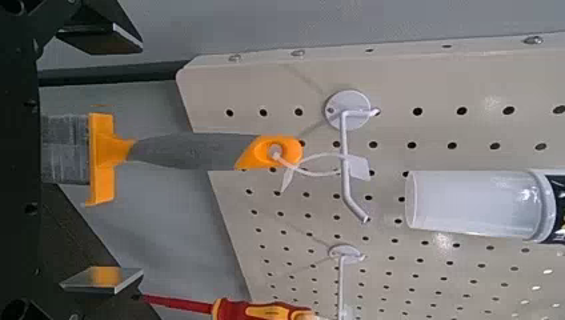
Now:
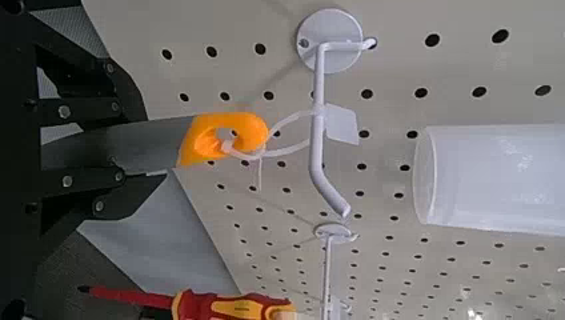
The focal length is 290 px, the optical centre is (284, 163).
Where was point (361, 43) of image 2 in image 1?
[369, 111]
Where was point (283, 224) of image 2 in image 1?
[302, 245]
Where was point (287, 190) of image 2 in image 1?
[308, 215]
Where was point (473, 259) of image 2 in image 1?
[462, 278]
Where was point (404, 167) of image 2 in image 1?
[401, 198]
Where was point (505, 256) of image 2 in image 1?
[488, 276]
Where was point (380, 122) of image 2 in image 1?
[382, 164]
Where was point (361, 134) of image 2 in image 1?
[369, 172]
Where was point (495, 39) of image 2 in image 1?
[458, 112]
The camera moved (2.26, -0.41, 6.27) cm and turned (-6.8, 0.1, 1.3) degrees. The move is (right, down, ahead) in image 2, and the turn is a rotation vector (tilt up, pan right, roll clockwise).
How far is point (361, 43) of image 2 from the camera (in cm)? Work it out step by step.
In image 1: (369, 111)
Lens distortion: small
With the camera's turn undone = (369, 111) rotated by (6.8, -0.1, -1.3) degrees = (369, 73)
Parallax in y = 73 − 43 = 30 px
Pixels from centre = 73 − 163 = -90 px
Depth = (focal length × move down − pixels from centre × move ahead) / parallax = (290 × (-0.41) − (-90) × 6.27) / 30 = (-118.9 − (-564.3)) / 30 = 445.4 / 30 = 14.8 cm
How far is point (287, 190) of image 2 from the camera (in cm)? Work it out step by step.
In image 1: (308, 215)
Lens distortion: small
With the camera's turn undone = (308, 215) rotated by (6.8, -0.1, -1.3) degrees = (308, 180)
Parallax in x = 308 − 287 = 21 px
Pixels from centre = 308 − 284 = 24 px
Depth = (focal length × move right − pixels from centre × move ahead) / parallax = (290 × 2.26 − 24 × 6.27) / 21 = (655.4 − 150.48) / 21 = 504.92 / 21 = 24.0 cm
